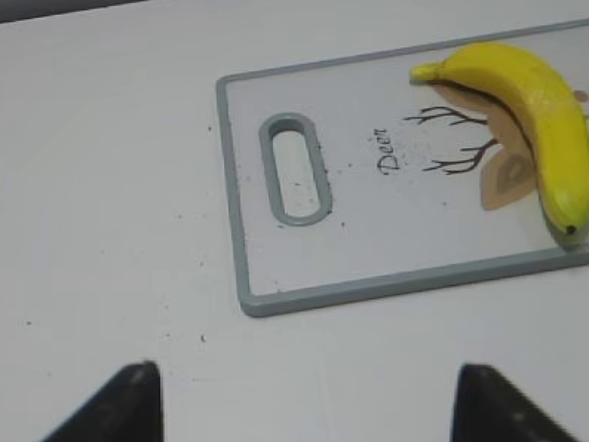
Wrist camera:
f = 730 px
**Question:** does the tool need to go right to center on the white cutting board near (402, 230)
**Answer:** yep

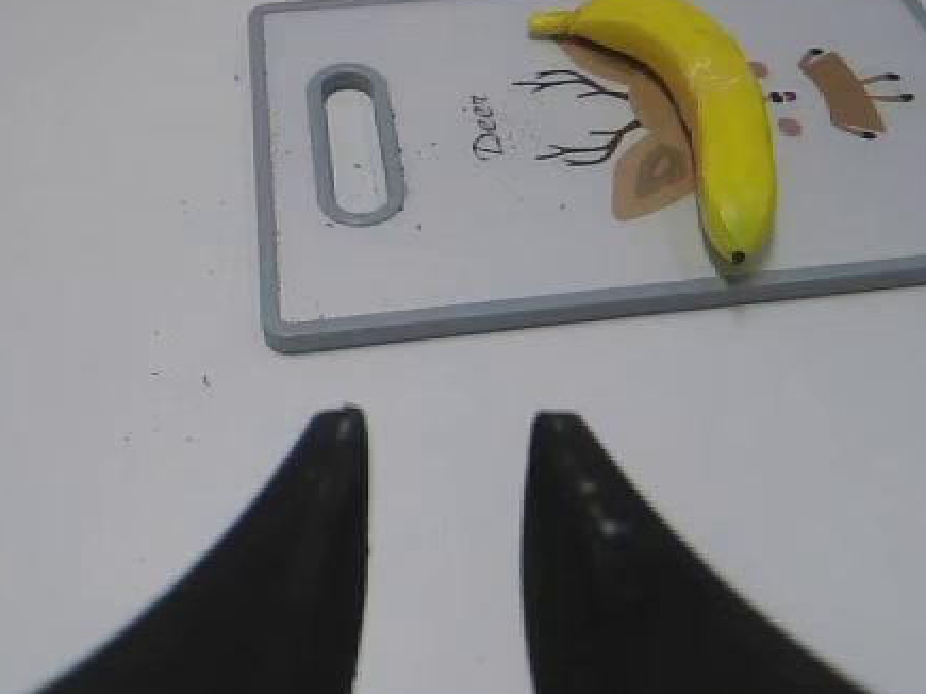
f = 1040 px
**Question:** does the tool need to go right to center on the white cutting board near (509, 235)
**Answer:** yep

